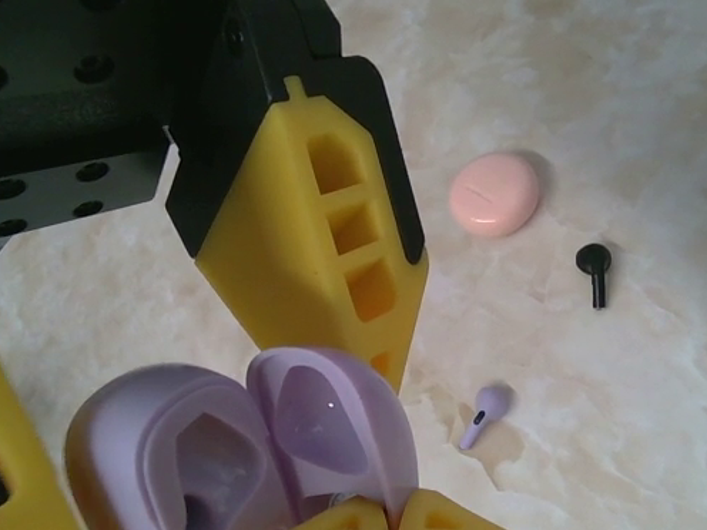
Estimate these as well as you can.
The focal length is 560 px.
Would the pink case @ 495,195 turn out too wide for fingers spreading to 2 cm?
Answer:
Yep.
What horizontal direction, left or right, takes the black earbud @ 595,268 to the purple earbud @ 485,415 in this picture?
Answer:
Left.
If someone slid the pink case @ 495,195 over to the purple earbud @ 485,415, would it travel up or down in the frame?
Answer:
Down.
